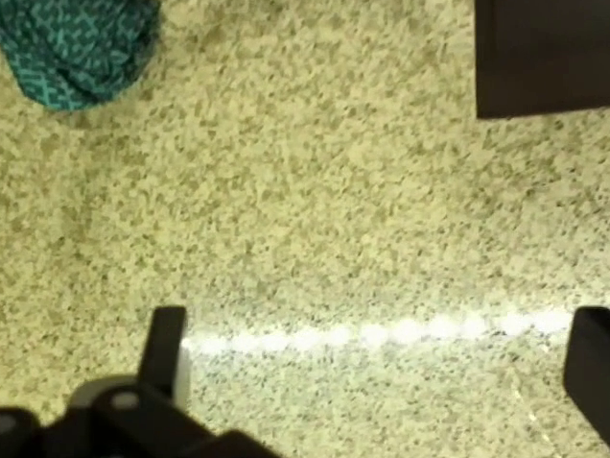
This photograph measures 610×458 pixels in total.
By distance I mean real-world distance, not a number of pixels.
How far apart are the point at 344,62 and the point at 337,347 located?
163 millimetres

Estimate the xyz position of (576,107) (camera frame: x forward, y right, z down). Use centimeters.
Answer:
(37.7, 13.9, -6.2)

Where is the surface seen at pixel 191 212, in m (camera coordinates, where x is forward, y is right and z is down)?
(0.398, -0.065, -0.009)

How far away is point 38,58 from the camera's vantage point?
12.42 inches

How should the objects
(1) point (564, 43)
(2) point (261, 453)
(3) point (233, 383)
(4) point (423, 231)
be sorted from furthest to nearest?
(3) point (233, 383)
(4) point (423, 231)
(1) point (564, 43)
(2) point (261, 453)

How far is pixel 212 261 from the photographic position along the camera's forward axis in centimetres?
40.6

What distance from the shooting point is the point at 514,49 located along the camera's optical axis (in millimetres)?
370

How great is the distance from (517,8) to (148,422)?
1.053 ft

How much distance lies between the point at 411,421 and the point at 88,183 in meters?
0.239

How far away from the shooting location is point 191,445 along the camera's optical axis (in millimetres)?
98

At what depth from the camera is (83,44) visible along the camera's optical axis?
313 millimetres

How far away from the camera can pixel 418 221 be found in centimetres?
39.6

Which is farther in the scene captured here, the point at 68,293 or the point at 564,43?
the point at 68,293

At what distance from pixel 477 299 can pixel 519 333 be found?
0.033 metres

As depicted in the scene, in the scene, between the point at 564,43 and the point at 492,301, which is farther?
the point at 492,301

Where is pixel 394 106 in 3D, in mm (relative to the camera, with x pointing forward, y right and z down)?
(379, 46, -64)

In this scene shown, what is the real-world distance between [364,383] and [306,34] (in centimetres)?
20.4

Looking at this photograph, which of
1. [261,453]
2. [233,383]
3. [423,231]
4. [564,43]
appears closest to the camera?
[261,453]

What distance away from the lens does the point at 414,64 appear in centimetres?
37.3

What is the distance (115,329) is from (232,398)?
0.275 ft

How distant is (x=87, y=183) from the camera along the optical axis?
395 mm

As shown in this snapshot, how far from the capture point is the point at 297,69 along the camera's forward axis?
375 mm

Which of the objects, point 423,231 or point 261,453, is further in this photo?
point 423,231
